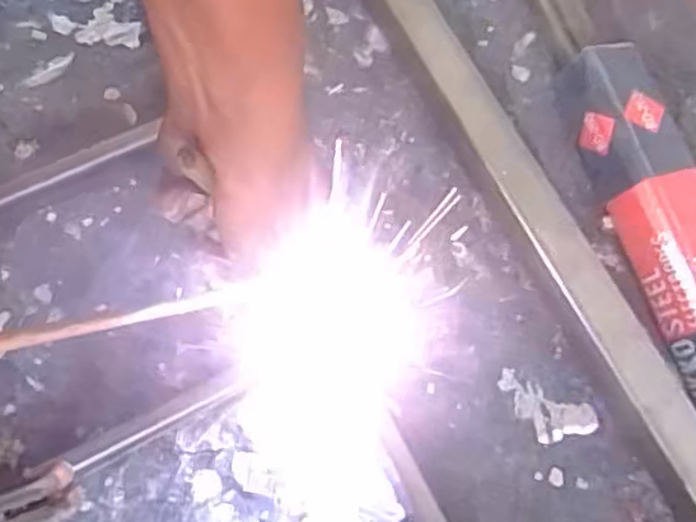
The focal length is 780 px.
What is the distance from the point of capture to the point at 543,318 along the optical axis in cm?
54.4

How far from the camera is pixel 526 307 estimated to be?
21.45 inches

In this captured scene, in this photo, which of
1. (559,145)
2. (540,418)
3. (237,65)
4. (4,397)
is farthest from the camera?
(559,145)

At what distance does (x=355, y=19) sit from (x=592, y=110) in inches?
7.28

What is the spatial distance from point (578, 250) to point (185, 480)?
0.294 metres

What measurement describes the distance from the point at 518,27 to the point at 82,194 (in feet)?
1.155

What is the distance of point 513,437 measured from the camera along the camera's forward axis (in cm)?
51.8

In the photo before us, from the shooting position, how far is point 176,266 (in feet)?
1.706

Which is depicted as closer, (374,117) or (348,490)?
(348,490)

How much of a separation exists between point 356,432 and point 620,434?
171 mm

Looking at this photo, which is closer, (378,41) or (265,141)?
(265,141)

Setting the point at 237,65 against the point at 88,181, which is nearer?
the point at 237,65

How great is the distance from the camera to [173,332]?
504 millimetres

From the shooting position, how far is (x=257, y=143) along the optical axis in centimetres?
30.9

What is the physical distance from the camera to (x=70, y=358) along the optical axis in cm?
49.0

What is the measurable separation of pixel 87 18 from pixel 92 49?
0.029 m

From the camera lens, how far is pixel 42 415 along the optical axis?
1.567ft

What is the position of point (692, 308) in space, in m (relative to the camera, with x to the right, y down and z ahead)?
(0.219, 0.030, 0.528)

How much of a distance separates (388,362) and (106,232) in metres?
0.211

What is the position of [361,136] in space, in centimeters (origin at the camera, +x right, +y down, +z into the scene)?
(0.9, -9.0, 56.6)

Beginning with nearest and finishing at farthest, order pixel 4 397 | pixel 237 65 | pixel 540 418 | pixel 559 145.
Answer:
1. pixel 237 65
2. pixel 4 397
3. pixel 540 418
4. pixel 559 145

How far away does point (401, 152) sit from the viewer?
567 mm

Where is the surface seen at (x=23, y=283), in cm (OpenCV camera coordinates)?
(-21.6, 1.5, 50.1)
